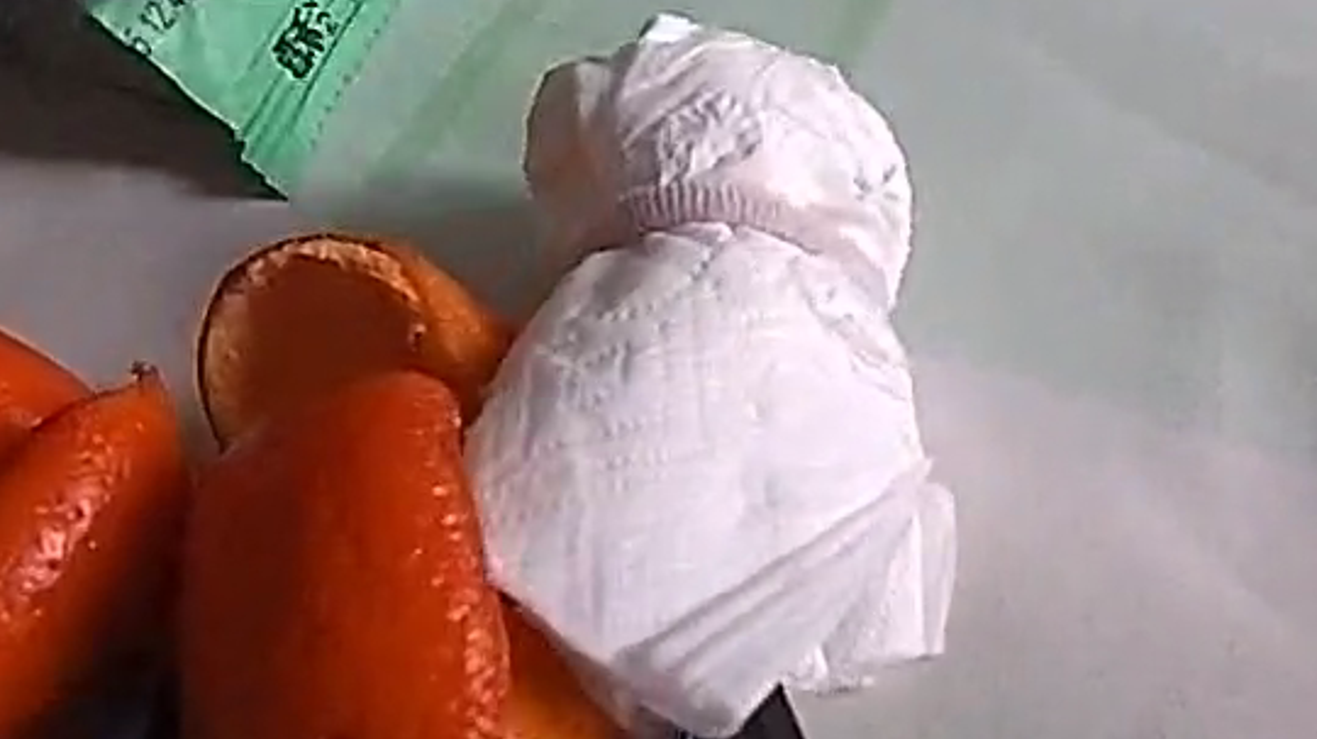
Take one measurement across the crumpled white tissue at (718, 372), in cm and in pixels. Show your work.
Actual size ≈ 3.3 cm
Edge pixels: (483, 405), (904, 347)
Size in the image = √((904 − 483)² + (405 − 347)²) = 425 px
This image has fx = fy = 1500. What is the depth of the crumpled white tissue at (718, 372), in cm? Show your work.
Distance from the camera = focal length × actual size ÷ size in the image = 1500 × 3.3 ÷ 425 = 11.6 cm
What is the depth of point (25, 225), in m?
0.186
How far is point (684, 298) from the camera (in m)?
0.111
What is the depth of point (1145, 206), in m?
0.162
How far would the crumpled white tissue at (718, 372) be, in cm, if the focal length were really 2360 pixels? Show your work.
Distance from the camera = focal length × actual size ÷ size in the image = 2360 × 3.3 ÷ 425 = 18.3 cm
